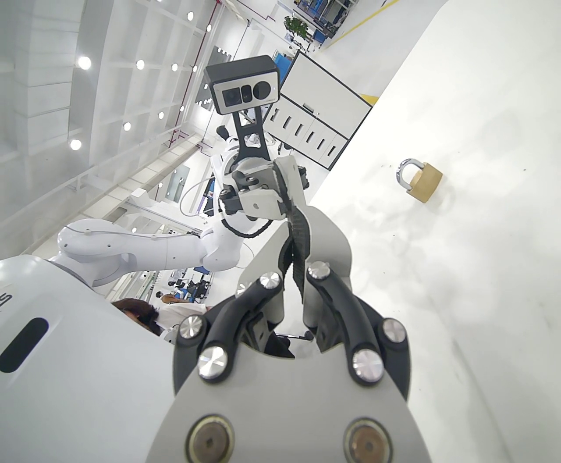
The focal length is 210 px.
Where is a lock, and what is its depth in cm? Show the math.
Position in the image: (424, 181)
Edges: (407, 192), (427, 162)
Size in the image = √((427 - 407)² + (192 - 162)²) = 36 px
Actual size ≈ 4.4 cm
Distance from the camera = focal length · actual size / size in the image = 210 · 4.4 / 36 = 25.7 cm
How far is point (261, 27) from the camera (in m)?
5.20
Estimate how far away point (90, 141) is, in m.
3.66
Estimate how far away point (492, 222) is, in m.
0.19
